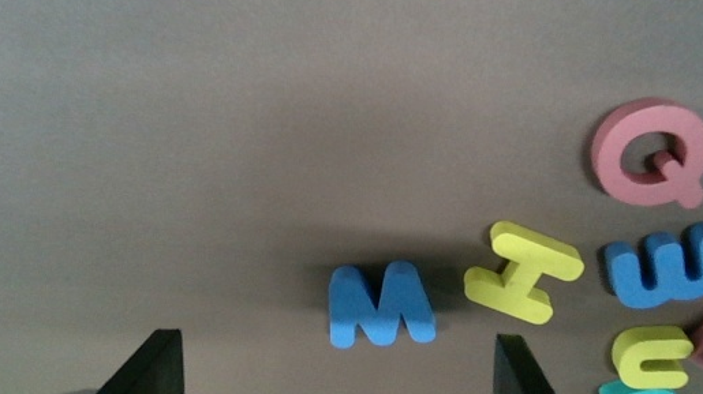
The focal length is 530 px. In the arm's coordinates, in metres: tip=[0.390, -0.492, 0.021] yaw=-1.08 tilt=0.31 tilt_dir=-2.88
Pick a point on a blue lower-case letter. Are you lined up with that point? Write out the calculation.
Blue lower-case letter: at (355, 310)
Where the gripper would land: (348, 311)
Error right in the image ≈ 0.003 m
Error up in the image ≈ 0.001 m
Image right, in the arm's axes = (cos(yaw), sin(yaw)) = (cos(-1.08), sin(-1.08)) = (0.471, -0.882)
Image up, in the arm's axes = (-sin(yaw), cos(yaw)) = (0.882, 0.471)
Move = error right × image right + error up × image up = 0.003 × (0.471, -0.882) + 0.001 × (0.882, 0.471) = (0.002, -0.002) m
Goal = tip + move = (0.390, -0.492) + (0.002, -0.002) = (0.392, -0.494) m
Length of the move = √(0.002² + (-0.002)²) = 0.003 m
Lined up (within 0.02 m)? 0.003 < 0.02, so yes
